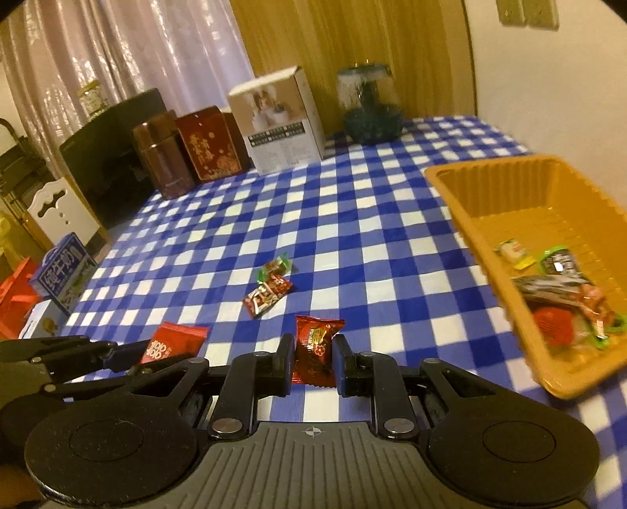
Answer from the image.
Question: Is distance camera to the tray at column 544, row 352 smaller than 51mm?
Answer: no

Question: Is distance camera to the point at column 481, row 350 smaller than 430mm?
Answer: yes

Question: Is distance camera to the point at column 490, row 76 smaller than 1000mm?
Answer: yes

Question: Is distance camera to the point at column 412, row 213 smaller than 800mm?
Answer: yes

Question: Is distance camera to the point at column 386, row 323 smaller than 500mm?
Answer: yes

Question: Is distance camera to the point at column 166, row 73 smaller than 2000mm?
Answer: yes

